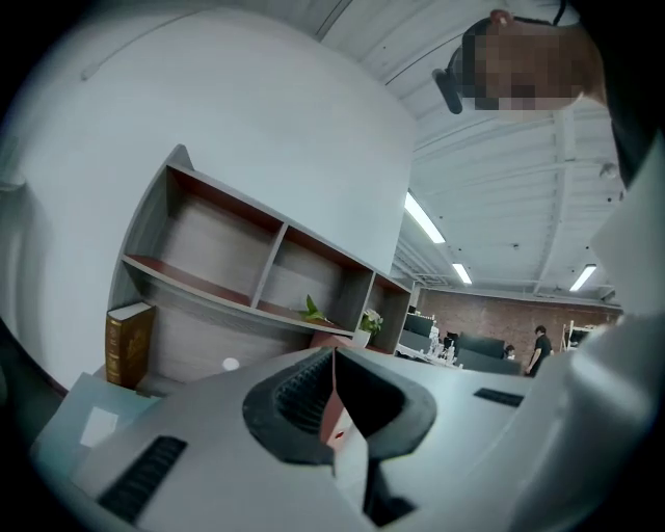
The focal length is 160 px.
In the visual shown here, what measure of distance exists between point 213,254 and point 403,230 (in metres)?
3.262

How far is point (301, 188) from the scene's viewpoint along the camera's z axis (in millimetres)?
508

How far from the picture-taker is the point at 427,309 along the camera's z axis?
470.8 centimetres

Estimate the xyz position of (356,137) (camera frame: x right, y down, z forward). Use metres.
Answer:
(0.130, -0.652, 0.637)

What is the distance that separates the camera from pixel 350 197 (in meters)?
0.618

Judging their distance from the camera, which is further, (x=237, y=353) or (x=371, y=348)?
(x=371, y=348)

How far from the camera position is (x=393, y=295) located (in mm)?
685

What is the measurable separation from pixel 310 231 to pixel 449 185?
7.363ft

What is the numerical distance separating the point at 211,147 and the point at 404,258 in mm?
4439

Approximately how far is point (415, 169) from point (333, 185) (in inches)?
70.02

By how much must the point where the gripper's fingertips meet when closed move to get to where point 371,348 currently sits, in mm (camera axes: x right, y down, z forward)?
(157, 271, 474)

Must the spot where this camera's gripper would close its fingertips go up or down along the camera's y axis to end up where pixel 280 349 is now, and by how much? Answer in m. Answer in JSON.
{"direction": "down", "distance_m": 0.218}

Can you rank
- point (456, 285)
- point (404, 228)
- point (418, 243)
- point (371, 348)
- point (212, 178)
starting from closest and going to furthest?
point (212, 178) < point (371, 348) < point (404, 228) < point (418, 243) < point (456, 285)

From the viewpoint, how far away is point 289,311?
0.447m

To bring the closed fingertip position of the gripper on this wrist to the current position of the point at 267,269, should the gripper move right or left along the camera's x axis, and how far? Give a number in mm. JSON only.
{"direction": "left", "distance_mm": 146}

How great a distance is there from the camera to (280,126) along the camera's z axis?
17.64 inches

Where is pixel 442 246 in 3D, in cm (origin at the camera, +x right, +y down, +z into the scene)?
(235.5, -46.8, 288.6)

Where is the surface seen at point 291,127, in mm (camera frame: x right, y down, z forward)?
(-150, -545, 470)

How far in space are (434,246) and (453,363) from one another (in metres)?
2.351

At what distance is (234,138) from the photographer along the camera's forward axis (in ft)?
1.231

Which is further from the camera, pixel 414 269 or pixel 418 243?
pixel 414 269

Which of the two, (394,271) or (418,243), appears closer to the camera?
(418,243)

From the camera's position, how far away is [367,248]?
0.672 metres

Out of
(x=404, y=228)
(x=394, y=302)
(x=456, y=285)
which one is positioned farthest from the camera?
(x=456, y=285)

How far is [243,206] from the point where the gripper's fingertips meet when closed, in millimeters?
358

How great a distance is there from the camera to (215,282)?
0.378 meters

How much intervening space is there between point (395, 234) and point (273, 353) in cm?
76.9
